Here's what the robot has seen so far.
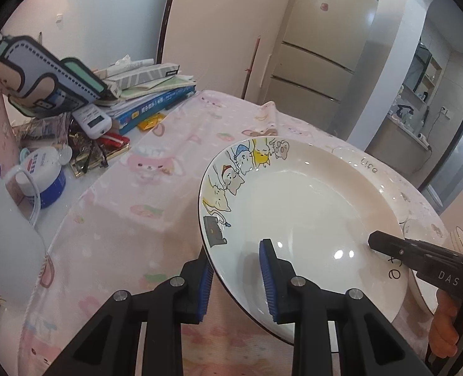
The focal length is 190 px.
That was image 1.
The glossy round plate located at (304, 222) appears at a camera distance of 16.2 cm.
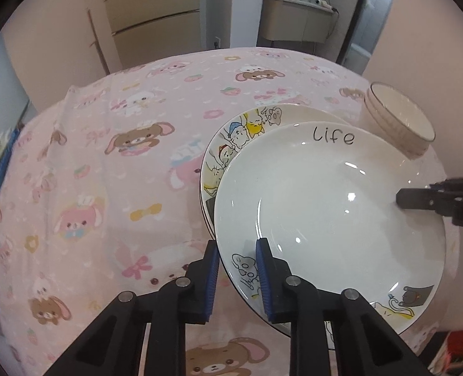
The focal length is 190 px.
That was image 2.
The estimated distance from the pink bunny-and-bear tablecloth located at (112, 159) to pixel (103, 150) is 2.7 cm.
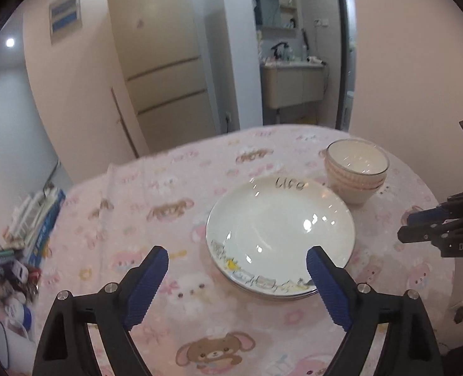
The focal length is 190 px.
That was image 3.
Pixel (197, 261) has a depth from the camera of 26.9 cm.
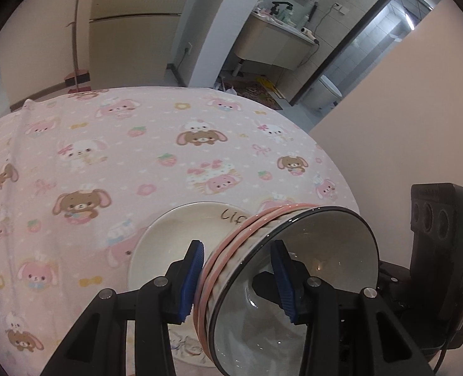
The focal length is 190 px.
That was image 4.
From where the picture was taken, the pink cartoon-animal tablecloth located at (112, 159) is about 26.0 cm away.
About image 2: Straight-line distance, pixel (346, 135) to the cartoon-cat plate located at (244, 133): 11.0 cm.
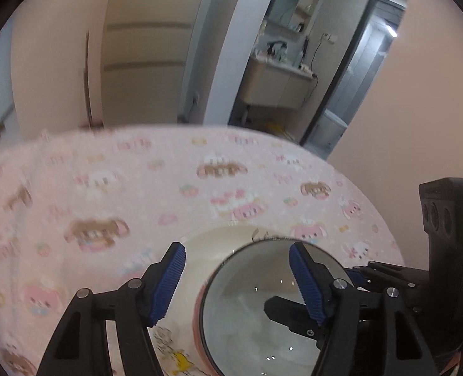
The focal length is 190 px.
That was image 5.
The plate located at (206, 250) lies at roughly 21.7 cm from the camera.
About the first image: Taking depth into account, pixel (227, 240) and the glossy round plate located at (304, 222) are 7.8 cm apart.
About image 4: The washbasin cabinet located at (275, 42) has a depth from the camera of 124.5 cm.
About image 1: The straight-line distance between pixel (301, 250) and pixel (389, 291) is 9.5 cm.
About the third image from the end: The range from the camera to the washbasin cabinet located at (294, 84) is 155.0 cm.
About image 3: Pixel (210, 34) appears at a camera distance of 129.0 cm.
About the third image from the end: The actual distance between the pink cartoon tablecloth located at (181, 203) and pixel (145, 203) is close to 8.7 cm.
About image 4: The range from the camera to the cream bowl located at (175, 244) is 22.9 cm.
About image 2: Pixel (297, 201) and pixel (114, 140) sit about 24.0 cm from each other.
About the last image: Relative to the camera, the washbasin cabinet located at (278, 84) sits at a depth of 149.9 cm.
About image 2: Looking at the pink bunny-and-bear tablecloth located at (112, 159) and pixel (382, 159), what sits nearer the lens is pixel (382, 159).
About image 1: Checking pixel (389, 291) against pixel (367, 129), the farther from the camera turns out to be pixel (367, 129).
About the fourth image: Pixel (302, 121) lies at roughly 200.0 cm from the camera.
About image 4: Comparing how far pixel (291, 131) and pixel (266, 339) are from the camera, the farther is pixel (291, 131).
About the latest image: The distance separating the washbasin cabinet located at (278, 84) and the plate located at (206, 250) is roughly 168.5 cm.
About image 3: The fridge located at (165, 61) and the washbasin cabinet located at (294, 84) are 116.6 cm apart.
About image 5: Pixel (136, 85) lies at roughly 91.5 cm from the camera.
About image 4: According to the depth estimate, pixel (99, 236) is 20.6 cm from the camera.
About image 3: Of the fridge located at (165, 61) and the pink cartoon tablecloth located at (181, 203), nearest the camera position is the pink cartoon tablecloth.
